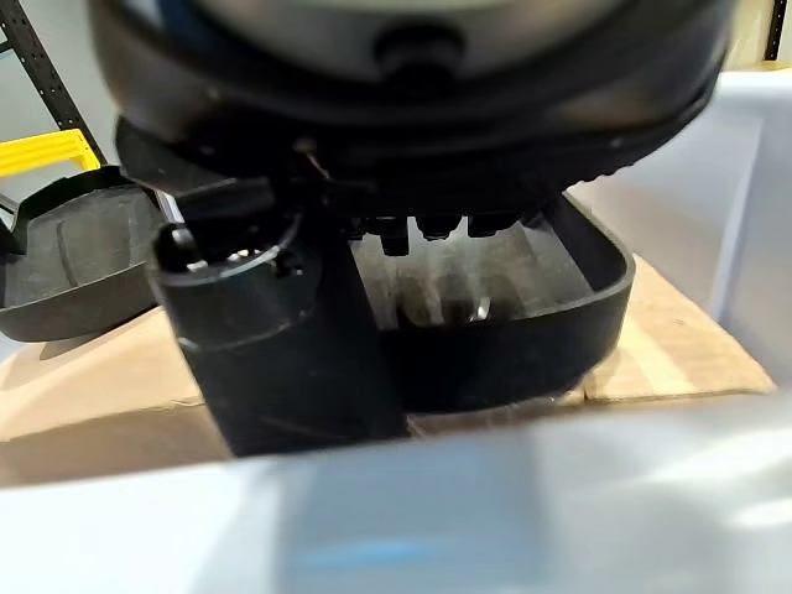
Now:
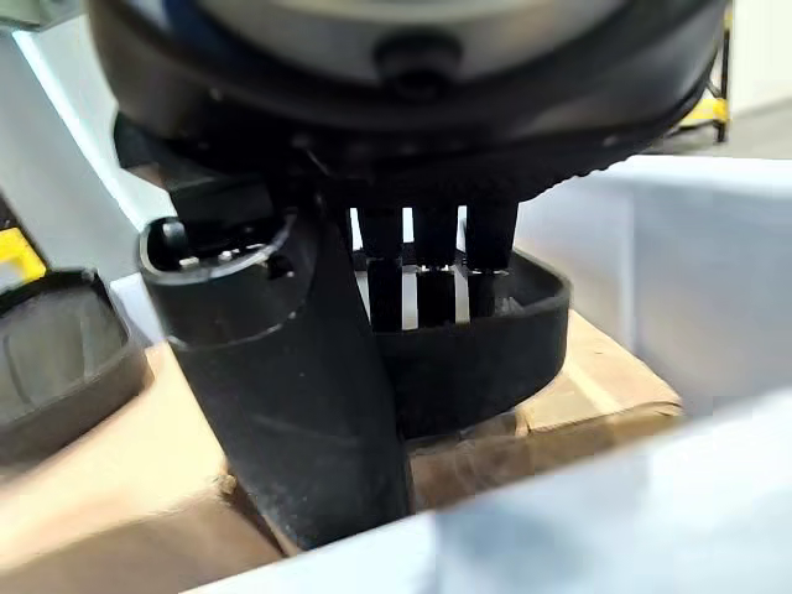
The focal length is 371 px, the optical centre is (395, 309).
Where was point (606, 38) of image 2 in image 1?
on the gripper
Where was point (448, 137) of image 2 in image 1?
on the gripper
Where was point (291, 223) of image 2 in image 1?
on the gripper
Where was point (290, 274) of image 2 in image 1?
on the gripper
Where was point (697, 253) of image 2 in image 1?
out of view
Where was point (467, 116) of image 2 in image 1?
on the gripper
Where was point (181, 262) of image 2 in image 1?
on the gripper
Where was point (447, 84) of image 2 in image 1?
on the gripper
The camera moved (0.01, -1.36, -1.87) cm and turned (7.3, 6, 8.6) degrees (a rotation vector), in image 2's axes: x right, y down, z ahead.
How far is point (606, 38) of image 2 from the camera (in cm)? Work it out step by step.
Match in image 1: it moves with the camera, so can't triangulate
Depth ≈ 4.3 cm
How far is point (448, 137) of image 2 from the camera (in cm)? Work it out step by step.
Match in image 1: it moves with the camera, so can't triangulate
Depth ≈ 5.2 cm
